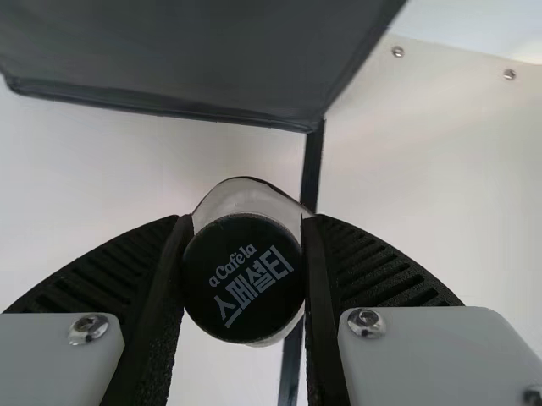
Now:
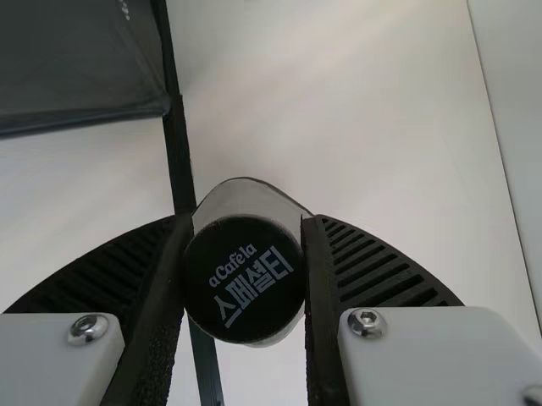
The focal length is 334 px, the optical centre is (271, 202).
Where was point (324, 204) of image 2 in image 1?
[419, 242]
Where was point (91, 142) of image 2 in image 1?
[246, 139]
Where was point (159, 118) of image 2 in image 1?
[304, 134]
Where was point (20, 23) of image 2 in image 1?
[296, 55]
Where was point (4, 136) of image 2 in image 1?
[183, 116]
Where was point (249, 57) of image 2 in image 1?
[385, 104]
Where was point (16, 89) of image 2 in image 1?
[235, 89]
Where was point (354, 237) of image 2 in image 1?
on the gripper
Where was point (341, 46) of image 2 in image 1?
[461, 114]
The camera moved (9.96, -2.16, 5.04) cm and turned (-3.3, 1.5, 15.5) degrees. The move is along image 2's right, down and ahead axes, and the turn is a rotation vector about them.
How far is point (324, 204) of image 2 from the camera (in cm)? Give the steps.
In image 1: (419, 242)
Lens distortion: small
Without the rotation = (419, 242) rotated by (3.3, -1.5, -15.5) degrees = (411, 183)
Shift in x = 411 - 324 = 87 px
Pixels from centre = 411 - 271 = 140 px
Depth = (focal length * move right - pixels from centre * move ahead) / shift = (334 * 9.96 - 140 * 5.04) / 87 = (3326.64 - 705.6) / 87 = 2621.04 / 87 = 30.1 cm
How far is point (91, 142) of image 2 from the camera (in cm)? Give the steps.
In image 1: (246, 139)
Lens distortion: small
Without the rotation = (246, 139) rotated by (3.3, -1.5, -15.5) degrees = (218, 129)
Shift in x = 218 - 91 = 127 px
Pixels from centre = 218 - 271 = -53 px
Depth = (focal length * move right - pixels from centre * move ahead) / shift = (334 * 9.96 - (-53) * 5.04) / 127 = (3326.64 - (-267.12)) / 127 = 3593.76 / 127 = 28.3 cm
